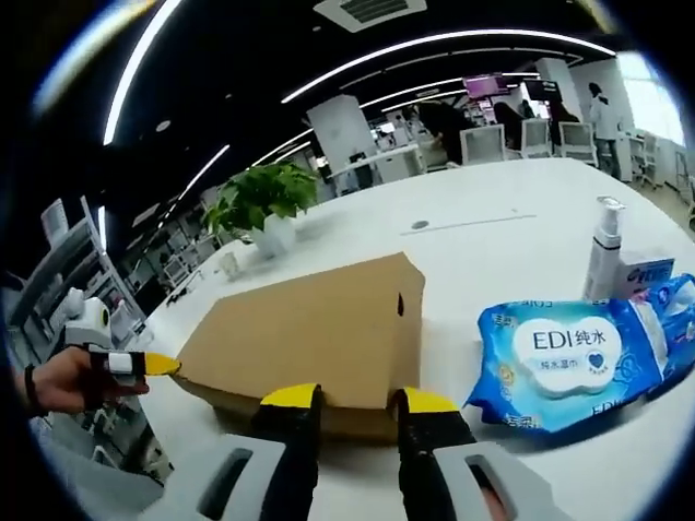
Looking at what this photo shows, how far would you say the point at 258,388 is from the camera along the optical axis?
0.442ft

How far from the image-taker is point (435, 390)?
0.561 feet

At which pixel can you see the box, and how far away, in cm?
(315,327), 16.4 cm

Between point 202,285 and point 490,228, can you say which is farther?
point 202,285

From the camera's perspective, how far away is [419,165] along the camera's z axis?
3.112m

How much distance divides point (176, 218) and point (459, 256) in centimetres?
687.9

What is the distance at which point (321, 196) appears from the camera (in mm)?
4989

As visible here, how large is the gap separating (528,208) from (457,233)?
184 mm

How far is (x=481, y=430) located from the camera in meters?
0.118

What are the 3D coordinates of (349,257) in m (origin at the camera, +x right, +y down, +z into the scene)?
(0.004, -0.007, 0.491)

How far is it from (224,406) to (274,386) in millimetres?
124

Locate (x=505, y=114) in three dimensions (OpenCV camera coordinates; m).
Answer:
(1.683, -1.672, 1.721)

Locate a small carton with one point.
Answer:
(650, 272)

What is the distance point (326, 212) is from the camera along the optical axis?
1001 mm

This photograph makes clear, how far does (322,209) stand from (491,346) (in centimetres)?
102.5

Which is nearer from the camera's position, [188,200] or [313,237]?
[313,237]

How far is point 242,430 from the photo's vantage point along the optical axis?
19.9cm

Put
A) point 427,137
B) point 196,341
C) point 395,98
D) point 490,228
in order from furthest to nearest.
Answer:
point 395,98, point 427,137, point 490,228, point 196,341

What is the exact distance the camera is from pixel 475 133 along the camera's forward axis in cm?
149.8

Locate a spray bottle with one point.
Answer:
(604, 251)
